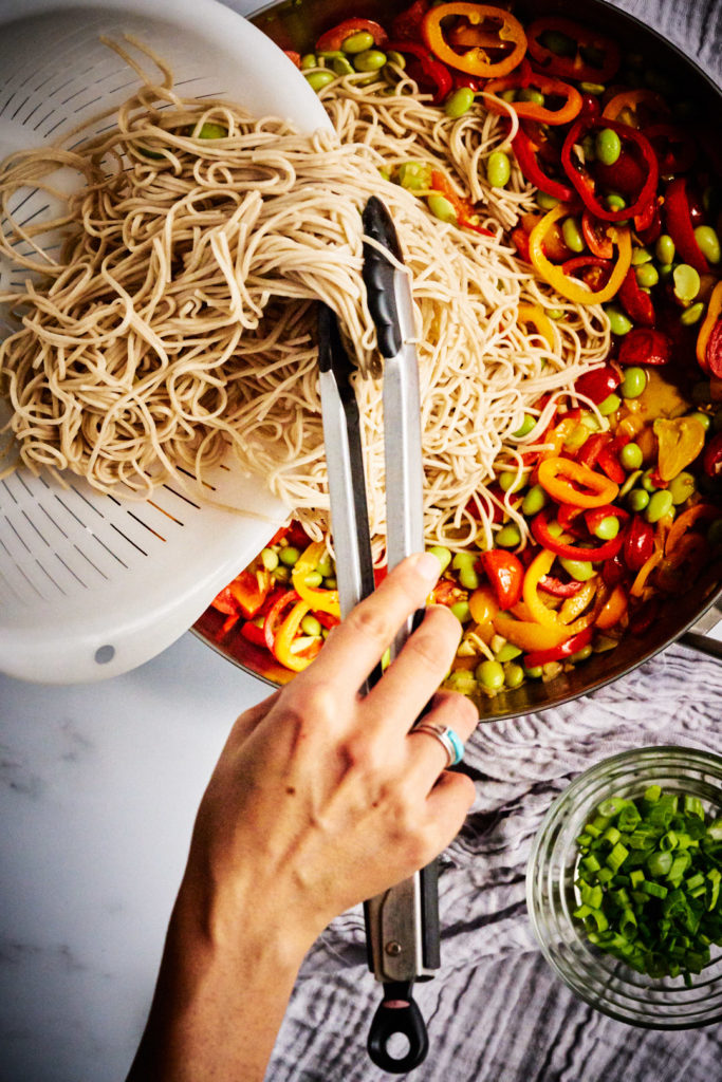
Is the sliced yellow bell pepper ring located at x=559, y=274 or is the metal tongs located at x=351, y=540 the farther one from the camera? The sliced yellow bell pepper ring
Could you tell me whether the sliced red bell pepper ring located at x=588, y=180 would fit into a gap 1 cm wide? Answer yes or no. No
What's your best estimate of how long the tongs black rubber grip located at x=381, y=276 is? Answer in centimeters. 5.6 cm
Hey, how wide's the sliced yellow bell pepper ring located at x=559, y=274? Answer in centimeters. 3.6 cm
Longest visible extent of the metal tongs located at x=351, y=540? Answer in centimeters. 28.9 cm
